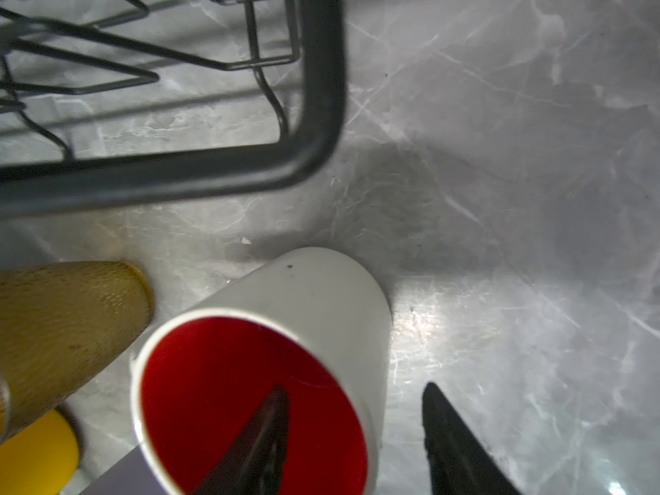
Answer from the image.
What is the distance between the camera and the spot at x=584, y=223 in cm? Reply in plain English.
Answer:
Close to 12.1 cm.
Tell me how far into the scene the spot at x=524, y=290 sits, measured from the camera. [cm] Reply in plain English.
Answer:
Maybe 13.5 cm.
Give me the range from the camera to the spot at x=274, y=37. [cm] Reply in plain English.
Answer:
Somewhere near 13.6 cm.
Distance between the spot at x=601, y=174 and the spot at x=585, y=163 please
[cm] Reply in plain English.
Answer:
About 0.8 cm apart.
Estimate depth: the spot at x=395, y=76. [cm] Reply in plain English.
Answer:
12.7 cm from the camera.
What's the straight distance from the spot at x=524, y=290 over to the spot at x=274, y=37 in cm? Reply in plain English.
Answer:
It's about 17.1 cm.
